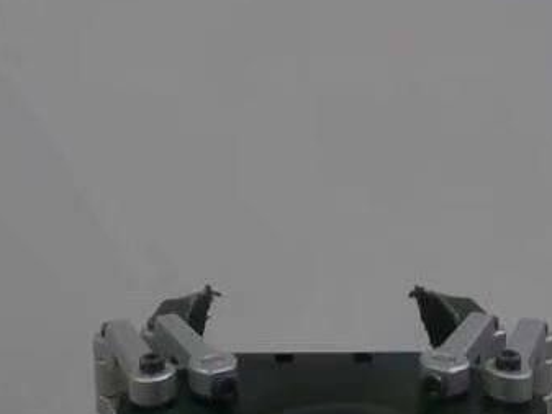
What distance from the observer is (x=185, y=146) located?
52.5 centimetres

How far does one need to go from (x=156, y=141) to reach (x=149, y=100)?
0.040m

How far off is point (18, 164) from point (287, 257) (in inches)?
10.97

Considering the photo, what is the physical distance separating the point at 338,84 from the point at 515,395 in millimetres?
402

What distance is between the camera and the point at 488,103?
1.697ft

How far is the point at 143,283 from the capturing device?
1.798 ft

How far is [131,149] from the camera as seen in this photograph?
52.5 cm

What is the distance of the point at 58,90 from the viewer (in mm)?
515

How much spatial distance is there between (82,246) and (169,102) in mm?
167

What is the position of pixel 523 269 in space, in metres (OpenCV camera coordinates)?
(0.251, 0.063, 0.545)

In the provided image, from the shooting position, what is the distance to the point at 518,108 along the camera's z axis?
51.7cm

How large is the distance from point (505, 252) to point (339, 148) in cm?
19.9

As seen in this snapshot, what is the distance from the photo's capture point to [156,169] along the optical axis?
52.9 cm

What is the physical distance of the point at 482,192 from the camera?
1.746ft

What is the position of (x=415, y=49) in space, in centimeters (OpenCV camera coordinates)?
(13.4, -15.2, 51.0)

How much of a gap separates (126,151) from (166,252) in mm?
107

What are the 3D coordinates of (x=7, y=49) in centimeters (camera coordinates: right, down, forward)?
(-25.6, -15.0, 50.7)

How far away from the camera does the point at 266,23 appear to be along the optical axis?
19.91 inches
